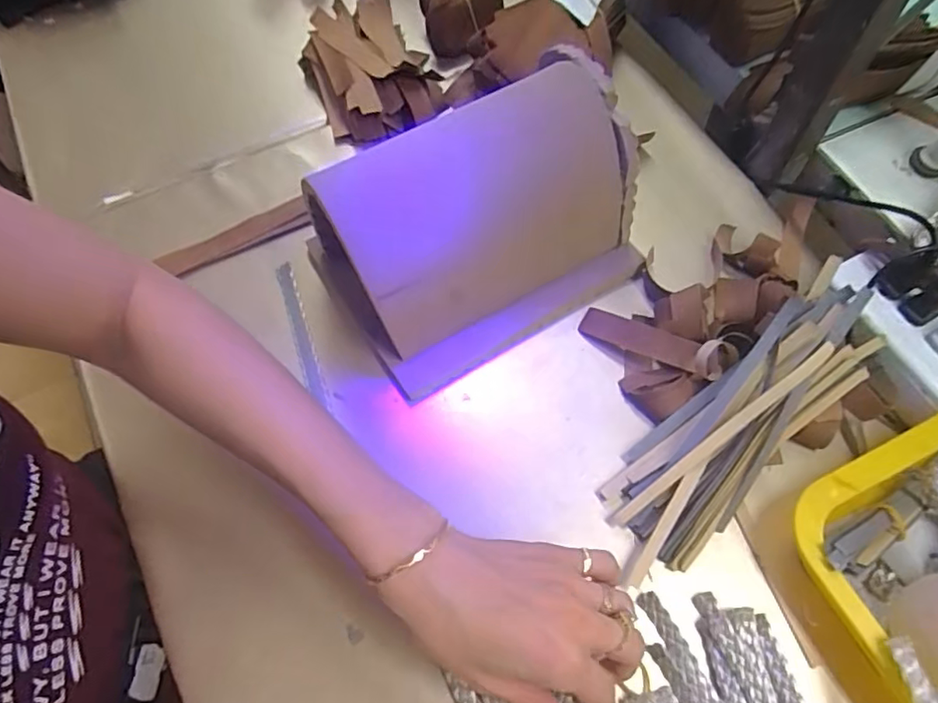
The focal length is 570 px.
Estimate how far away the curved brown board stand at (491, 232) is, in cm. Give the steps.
Endpoints: (326, 285), (636, 143)
Actual span ≈ 23.2 cm
Span in the image = √((636 − 326)² + (285 − 143)²) = 341 px
Depth = focal length × actual span / span in the image = 570 × 23.2 / 341 = 38.8 cm
